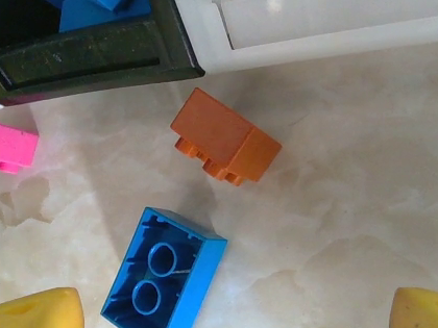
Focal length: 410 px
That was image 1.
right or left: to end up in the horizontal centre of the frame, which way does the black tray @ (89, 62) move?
Right.
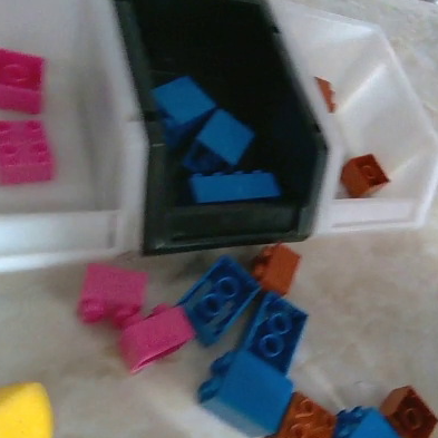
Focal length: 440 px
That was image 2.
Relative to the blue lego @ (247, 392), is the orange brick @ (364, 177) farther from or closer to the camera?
Farther.
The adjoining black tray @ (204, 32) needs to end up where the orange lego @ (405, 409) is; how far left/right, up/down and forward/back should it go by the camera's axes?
14.0 centimetres to the right, then 27.1 centimetres down, then 3.7 centimetres back.
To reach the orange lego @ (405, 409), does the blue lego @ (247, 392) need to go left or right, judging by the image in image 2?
Right.
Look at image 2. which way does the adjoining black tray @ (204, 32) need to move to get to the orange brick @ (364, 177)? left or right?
Right.
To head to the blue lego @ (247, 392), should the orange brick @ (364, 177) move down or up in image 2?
Down.
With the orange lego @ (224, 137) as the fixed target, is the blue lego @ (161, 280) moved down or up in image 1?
Up.
